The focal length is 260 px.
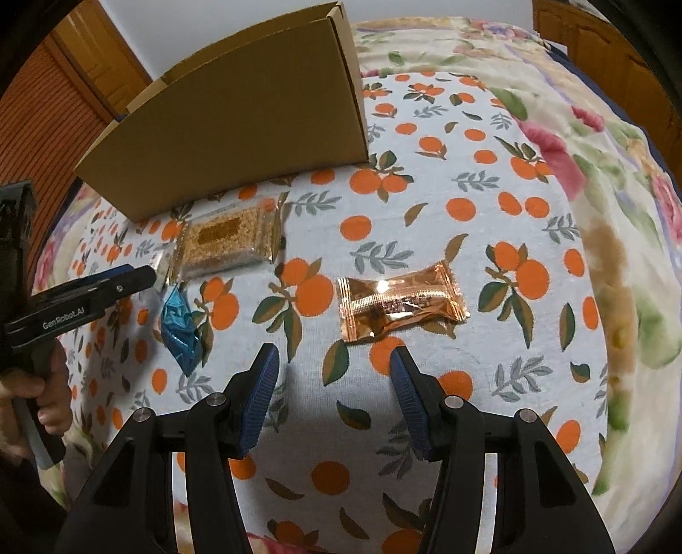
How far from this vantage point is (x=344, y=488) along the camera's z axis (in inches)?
4.28

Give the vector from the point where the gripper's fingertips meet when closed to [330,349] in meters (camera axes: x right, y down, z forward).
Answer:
(-0.003, 0.001, 0.015)

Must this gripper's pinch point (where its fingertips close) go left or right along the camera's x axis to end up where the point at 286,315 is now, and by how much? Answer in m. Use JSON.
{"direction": "left", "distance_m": 0.031}

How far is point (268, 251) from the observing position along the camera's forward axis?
16.7cm

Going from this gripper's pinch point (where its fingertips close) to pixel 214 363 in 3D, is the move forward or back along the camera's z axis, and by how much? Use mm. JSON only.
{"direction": "forward", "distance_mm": 29}

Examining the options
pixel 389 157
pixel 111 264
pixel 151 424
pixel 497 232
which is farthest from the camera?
pixel 111 264

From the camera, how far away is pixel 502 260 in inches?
5.46

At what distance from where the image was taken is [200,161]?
19.0 cm

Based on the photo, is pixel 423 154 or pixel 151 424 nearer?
pixel 151 424

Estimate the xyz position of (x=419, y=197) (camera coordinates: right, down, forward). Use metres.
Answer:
(0.061, -0.060, 0.173)

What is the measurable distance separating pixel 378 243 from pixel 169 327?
0.508 feet

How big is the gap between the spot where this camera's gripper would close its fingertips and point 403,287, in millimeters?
50

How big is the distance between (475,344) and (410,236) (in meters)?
0.08

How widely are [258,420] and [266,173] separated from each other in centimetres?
19.8

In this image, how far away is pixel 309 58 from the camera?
0.11 metres

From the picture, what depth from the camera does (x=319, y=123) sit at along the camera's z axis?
0.537ft

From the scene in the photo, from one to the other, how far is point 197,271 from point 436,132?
236 millimetres

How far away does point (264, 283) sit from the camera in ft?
0.57

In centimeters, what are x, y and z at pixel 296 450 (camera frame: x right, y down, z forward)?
(-2.1, 9.3, 12.4)

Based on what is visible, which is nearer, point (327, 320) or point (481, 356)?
point (481, 356)

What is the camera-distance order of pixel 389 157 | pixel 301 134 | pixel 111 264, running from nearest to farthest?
pixel 301 134 < pixel 389 157 < pixel 111 264

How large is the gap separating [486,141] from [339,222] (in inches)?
6.18

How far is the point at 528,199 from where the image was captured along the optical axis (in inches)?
5.85

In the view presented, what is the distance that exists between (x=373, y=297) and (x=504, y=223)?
10.7cm

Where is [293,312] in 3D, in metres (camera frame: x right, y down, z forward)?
(-0.025, 0.018, 0.160)

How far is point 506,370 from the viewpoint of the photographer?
0.373 feet

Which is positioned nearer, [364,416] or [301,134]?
[364,416]
